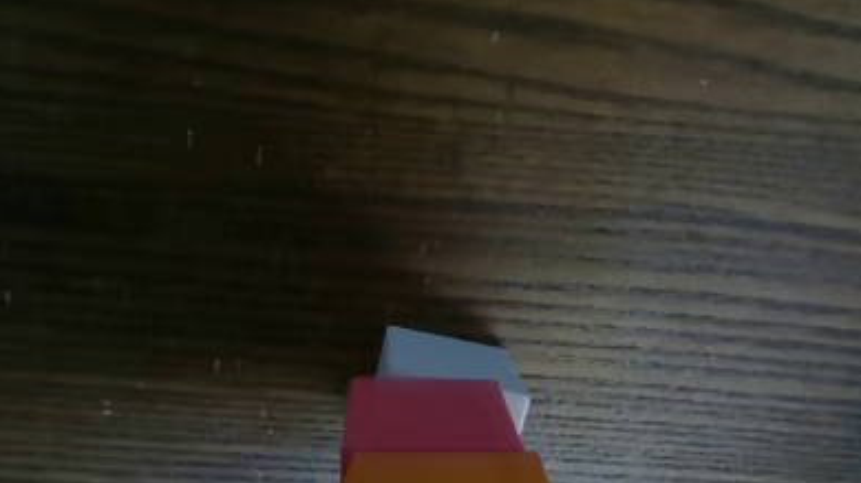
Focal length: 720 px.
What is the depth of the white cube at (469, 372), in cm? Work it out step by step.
Physical span ~ 3.1 cm
Opposite edges: (384, 340), (529, 395)
Apparent span = sqrt((529 - 384)**2 + (395 - 340)**2) = 155 px
Distance from the camera = focal length * physical span / apparent span = 720 * 3.1 / 155 = 14.4 cm
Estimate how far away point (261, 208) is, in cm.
13.9
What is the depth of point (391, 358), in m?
0.140
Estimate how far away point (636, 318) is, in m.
0.151
